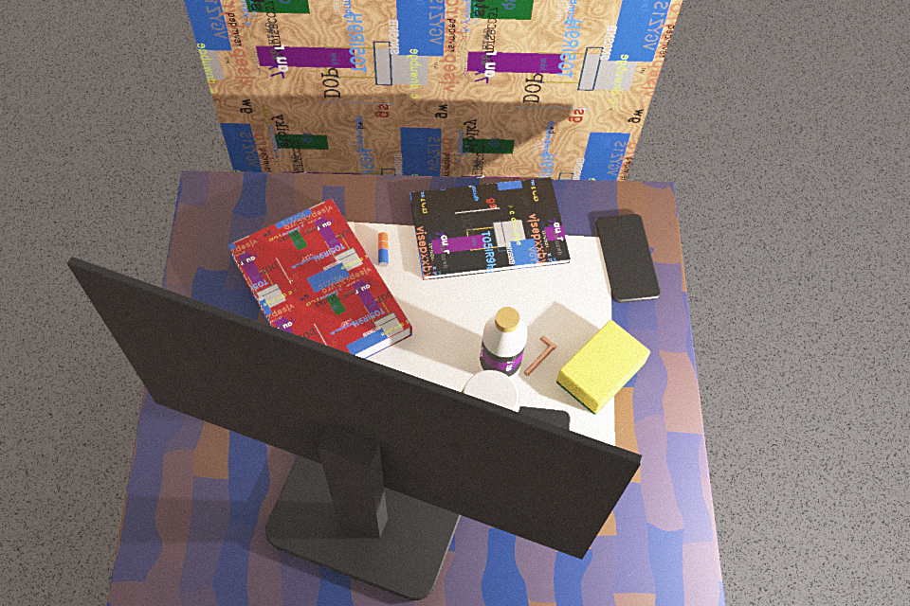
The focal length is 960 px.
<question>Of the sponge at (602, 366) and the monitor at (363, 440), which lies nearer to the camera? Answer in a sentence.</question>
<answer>Of the two, the sponge at (602, 366) and the monitor at (363, 440), the one nearest the camera is the monitor.</answer>
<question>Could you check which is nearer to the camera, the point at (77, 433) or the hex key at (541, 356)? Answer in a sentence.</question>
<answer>Comparing the point at (77, 433) with the hex key at (541, 356), the nearer to the camera is the hex key at (541, 356).</answer>
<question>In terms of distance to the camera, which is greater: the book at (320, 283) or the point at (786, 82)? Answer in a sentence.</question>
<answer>Comparing the book at (320, 283) with the point at (786, 82), the object at greater depth is the point at (786, 82).</answer>
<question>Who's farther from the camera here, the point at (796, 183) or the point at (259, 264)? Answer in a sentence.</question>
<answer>As for the point at (796, 183) and the point at (259, 264), the farther away is the point at (796, 183).</answer>
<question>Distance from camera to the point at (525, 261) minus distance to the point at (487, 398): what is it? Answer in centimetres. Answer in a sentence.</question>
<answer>Depth-wise, the point at (525, 261) exceeds the point at (487, 398) by 25 cm.</answer>
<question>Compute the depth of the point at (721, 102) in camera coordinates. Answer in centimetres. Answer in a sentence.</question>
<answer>The range from the camera to the point at (721, 102) is 246 cm.</answer>
